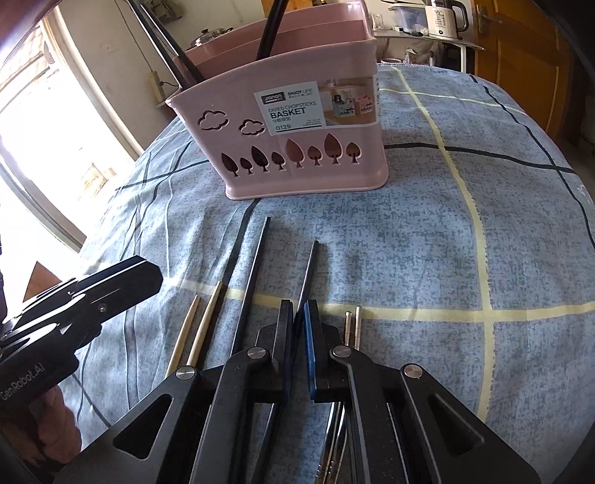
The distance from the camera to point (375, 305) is 11.7 cm.
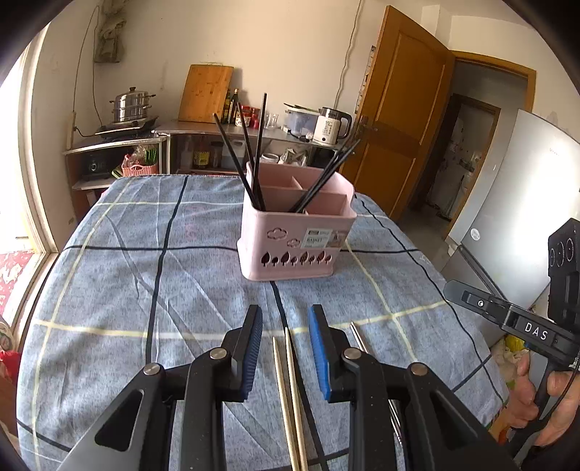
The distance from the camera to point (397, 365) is 24.2 cm.
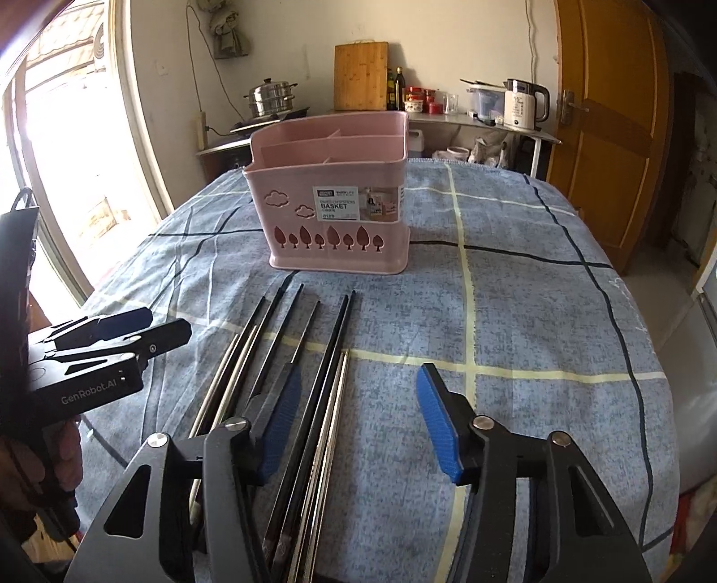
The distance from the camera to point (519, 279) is 23.8 cm.
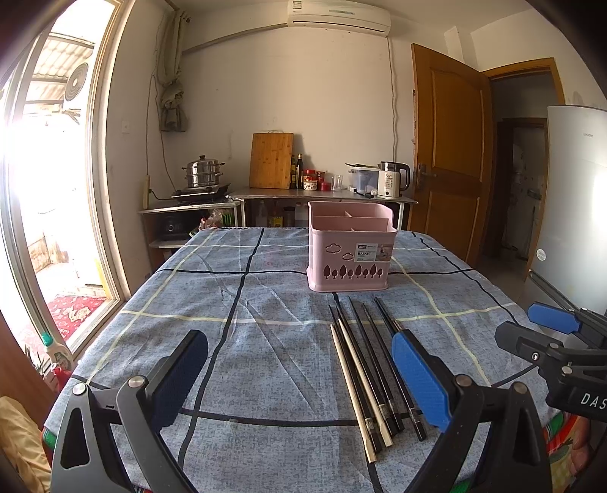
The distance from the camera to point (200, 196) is 131.8 cm.
